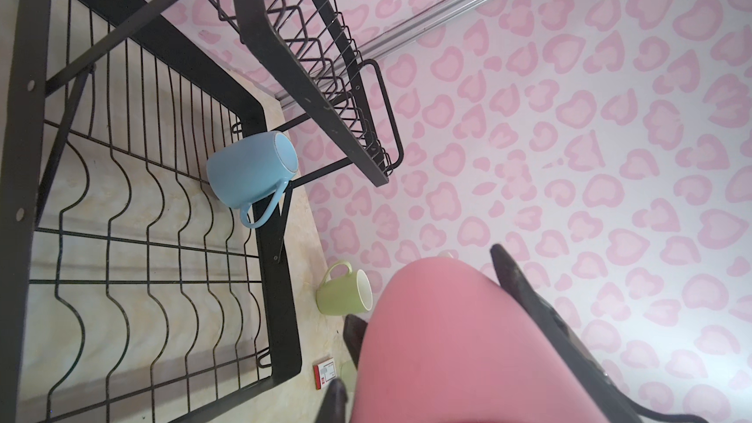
(1) how far sideways is the mug located at (252, 170) from the tool tip
I need it in inches. Just the number. Positive means left.
Solution: 5.2
(2) How much approach distance remains between the fingertips and the mug located at (252, 170)? I need it in inches. Just the number.
Solution: 12.2
